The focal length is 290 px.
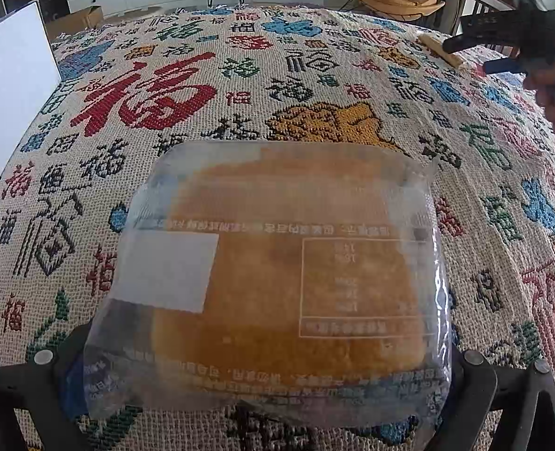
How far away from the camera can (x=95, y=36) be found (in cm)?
28.9

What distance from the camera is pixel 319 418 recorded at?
0.208 ft

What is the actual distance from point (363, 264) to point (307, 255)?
0.053 feet

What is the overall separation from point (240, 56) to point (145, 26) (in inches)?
7.90

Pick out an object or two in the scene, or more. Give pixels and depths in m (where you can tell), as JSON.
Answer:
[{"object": "patterned cloth", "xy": [300, 77], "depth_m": 0.213}, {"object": "clear-wrapped golden cake slab", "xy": [277, 279]}]

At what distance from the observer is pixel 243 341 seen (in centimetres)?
6.7

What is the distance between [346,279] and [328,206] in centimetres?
2.4

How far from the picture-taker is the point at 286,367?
64 mm

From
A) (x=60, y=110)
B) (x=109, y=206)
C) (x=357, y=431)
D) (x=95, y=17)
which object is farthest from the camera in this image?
(x=95, y=17)

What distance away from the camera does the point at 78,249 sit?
11.8 centimetres

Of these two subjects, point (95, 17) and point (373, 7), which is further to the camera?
point (95, 17)

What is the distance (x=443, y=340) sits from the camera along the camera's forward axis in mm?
66

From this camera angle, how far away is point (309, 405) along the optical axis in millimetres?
63

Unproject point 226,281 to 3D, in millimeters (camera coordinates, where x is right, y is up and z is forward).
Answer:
(-13, -15, 75)

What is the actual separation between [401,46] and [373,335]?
1.179 ft

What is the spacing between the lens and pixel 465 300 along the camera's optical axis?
0.116 metres

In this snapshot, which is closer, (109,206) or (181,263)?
(181,263)

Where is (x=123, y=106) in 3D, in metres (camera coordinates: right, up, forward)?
(-0.116, 0.090, 0.183)
